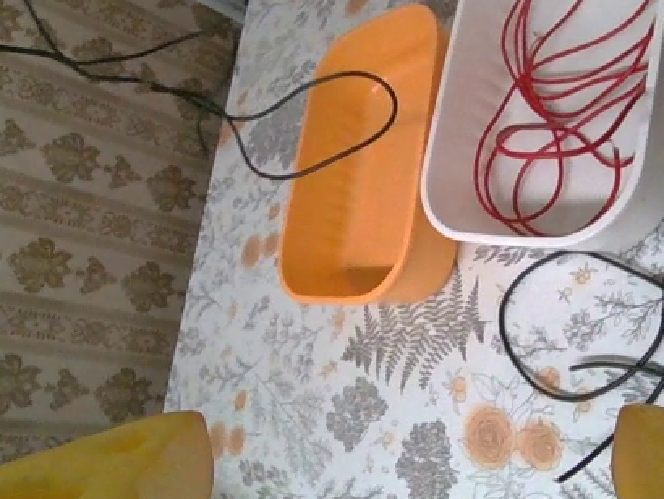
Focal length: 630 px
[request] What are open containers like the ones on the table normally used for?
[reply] They are used for holding and sorting small items.
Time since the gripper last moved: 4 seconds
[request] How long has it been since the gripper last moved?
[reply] 4 seconds
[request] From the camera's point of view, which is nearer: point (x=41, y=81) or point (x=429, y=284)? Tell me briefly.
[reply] That would be point (x=429, y=284).
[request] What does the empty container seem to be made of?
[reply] Smooth plastic
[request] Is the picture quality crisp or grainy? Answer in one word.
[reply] Grainy
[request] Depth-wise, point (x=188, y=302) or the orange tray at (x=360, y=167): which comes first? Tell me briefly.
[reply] I'd say the orange tray at (x=360, y=167).
